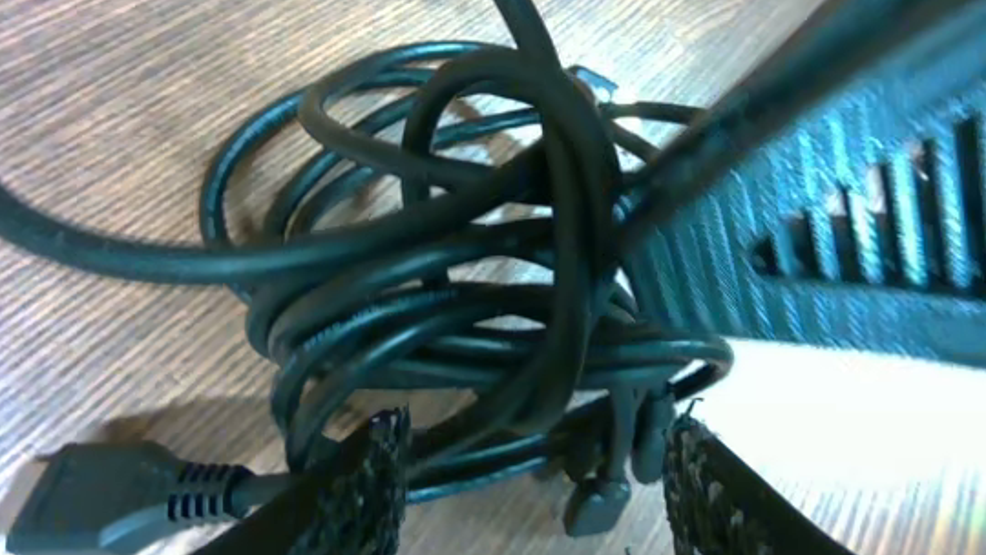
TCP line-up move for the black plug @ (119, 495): left by 8 centimetres; down by 2 centimetres
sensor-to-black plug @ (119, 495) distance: 11 centimetres
